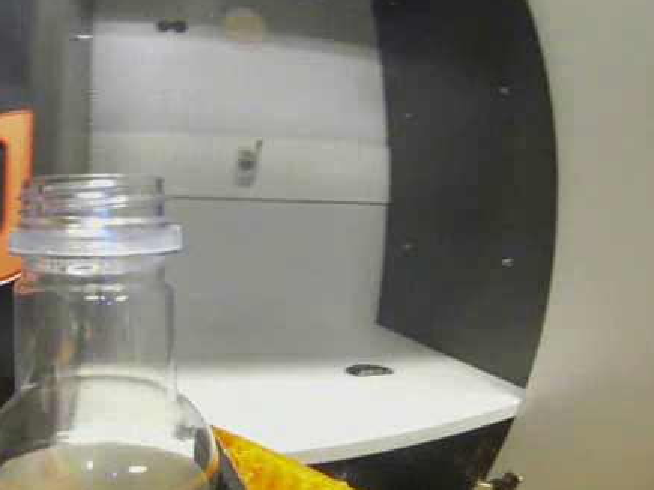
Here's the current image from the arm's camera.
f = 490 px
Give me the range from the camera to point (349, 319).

approximately 54.1 cm

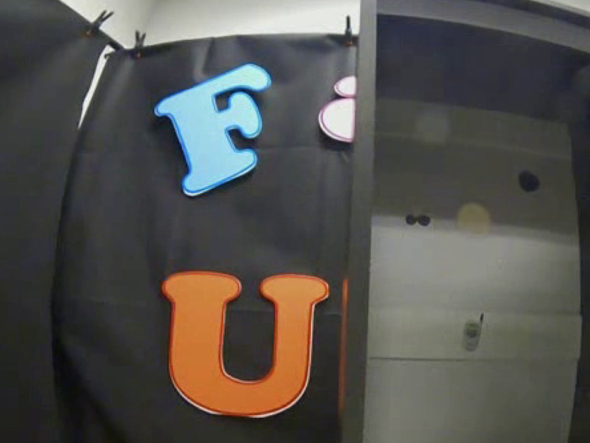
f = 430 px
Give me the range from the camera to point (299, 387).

approximately 66.2 cm

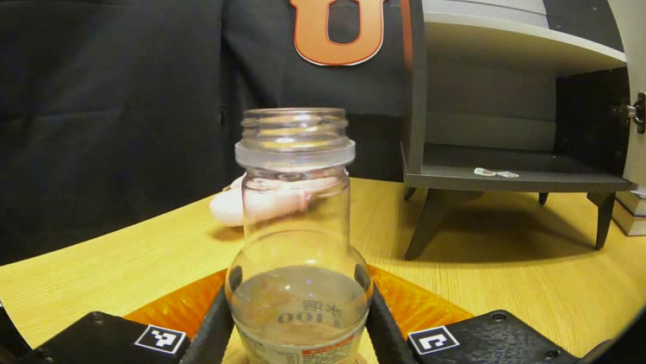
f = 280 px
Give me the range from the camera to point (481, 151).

approximately 41.8 cm

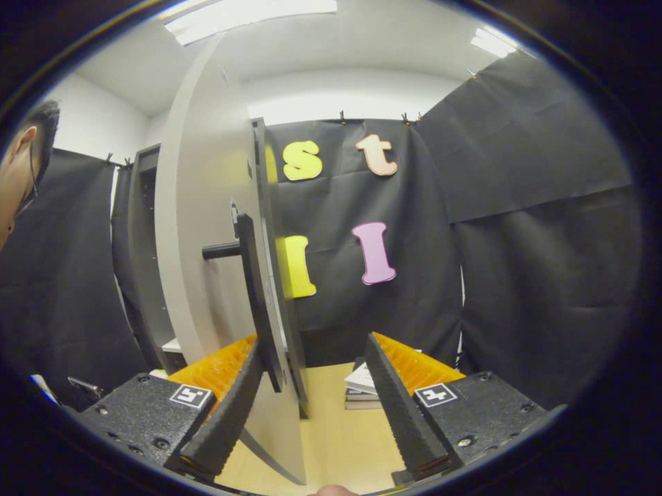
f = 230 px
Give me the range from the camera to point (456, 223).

approximately 76.7 cm

